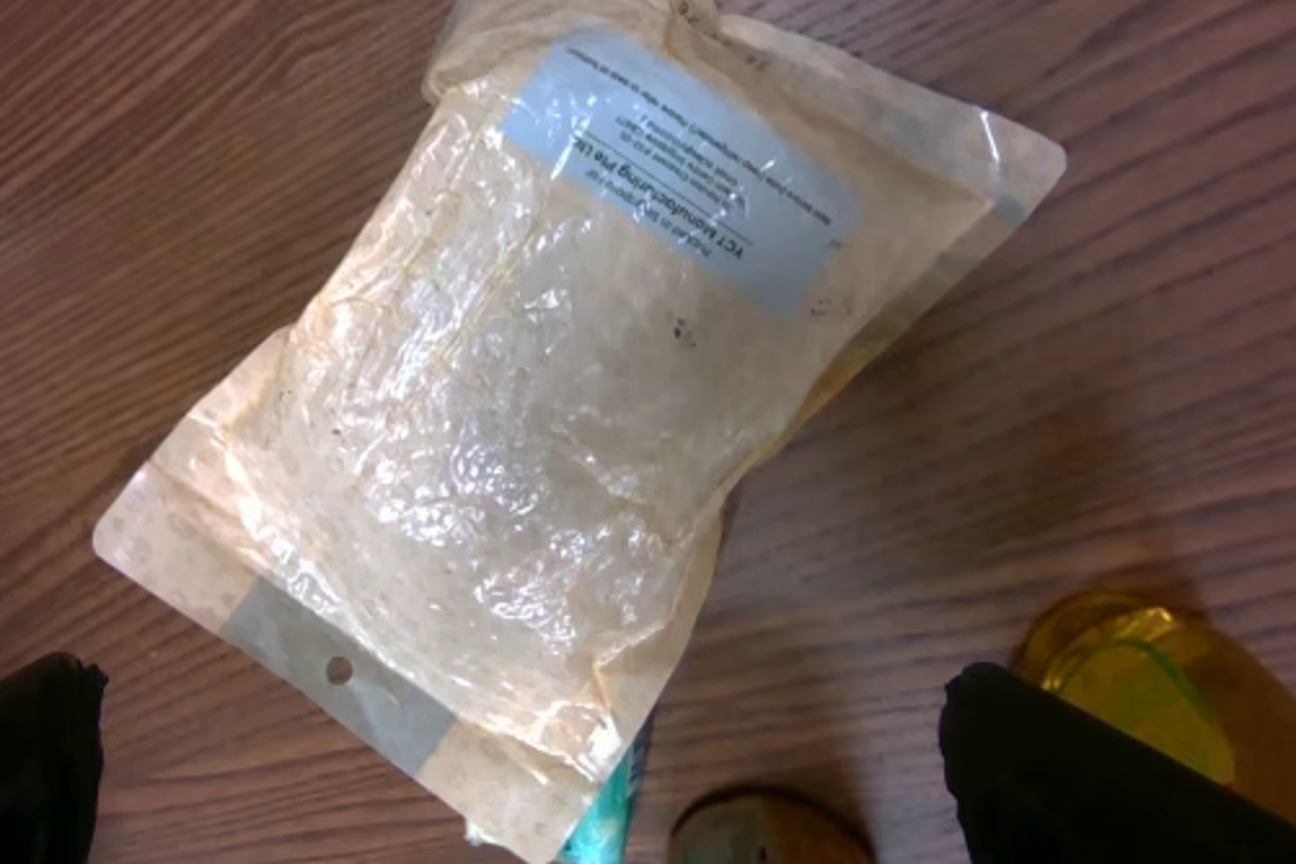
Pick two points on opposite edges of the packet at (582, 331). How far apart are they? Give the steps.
Physical size ≈ 21.4 cm
Endpoints: (317, 699), (796, 37)
Size in the image = √((796 - 317)² + (699 - 37)²) = 817 px
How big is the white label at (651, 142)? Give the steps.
Physical size ≈ 7.6 cm
Endpoints: (535, 70), (827, 252)
Size in the image = √((827 - 535)² + (252 - 70)²) = 344 px
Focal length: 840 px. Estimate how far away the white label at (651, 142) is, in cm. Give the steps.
Depth = focal length × physical size / size in the image = 840 × 7.6 / 344 = 18.6 cm
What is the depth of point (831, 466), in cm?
22.9
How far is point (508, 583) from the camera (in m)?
0.21
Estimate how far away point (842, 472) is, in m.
0.23
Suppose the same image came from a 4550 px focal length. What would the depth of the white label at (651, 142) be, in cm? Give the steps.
Depth = focal length × physical size / size in the image = 4550 × 7.6 / 344 = 100.5 cm
